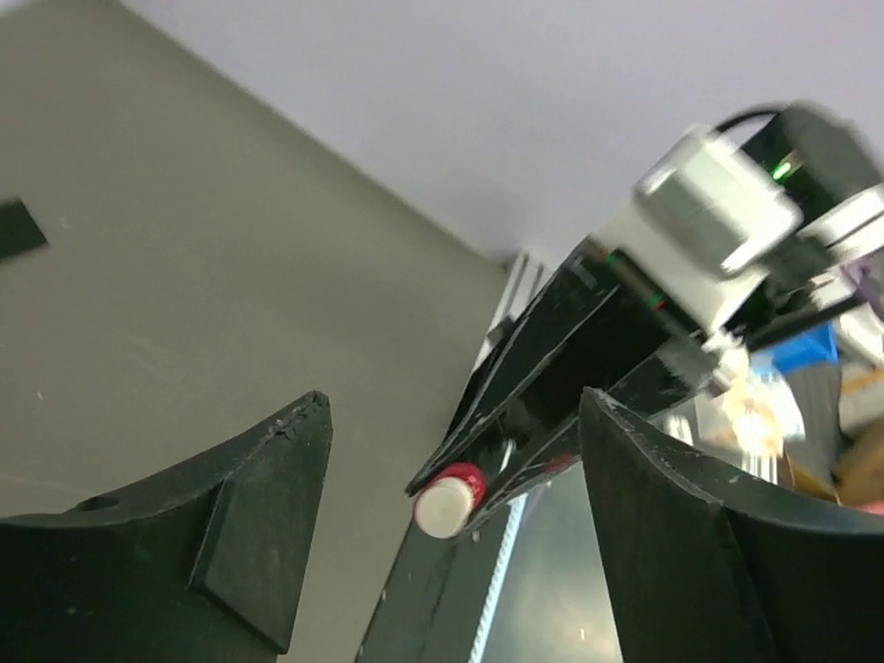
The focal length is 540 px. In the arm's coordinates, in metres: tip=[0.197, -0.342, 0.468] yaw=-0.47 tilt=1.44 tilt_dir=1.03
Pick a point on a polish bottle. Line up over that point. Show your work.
Polish bottle: at (449, 500)
Going straight down, the gripper lands at: (235, 583)
Error right in the picture ≈ 0.015 m
Error up in the picture ≈ -0.018 m, ignoring height (the point only appears above the landing spot because of the viewpoint)
Picture right, in the arm's axes = (cos(yaw), sin(yaw)) = (cos(-0.47), sin(-0.47)) = (0.892, -0.453)
Picture up, in the arm's axes = (-sin(yaw), cos(yaw)) = (0.453, 0.892)
Move = error right * picture right + error up * picture up = 0.015 * (0.892, -0.453) + (-0.018) * (0.453, 0.892) = (0.005, -0.023) m
Goal = tip + move = (0.197, -0.342) + (0.005, -0.023) = (0.202, -0.365) m
Length of the move = sqrt(0.005^2 + (-0.023)^2) = 0.024 m
Already lined up (within 0.02 m)? 0.024 >= 0.02, so no
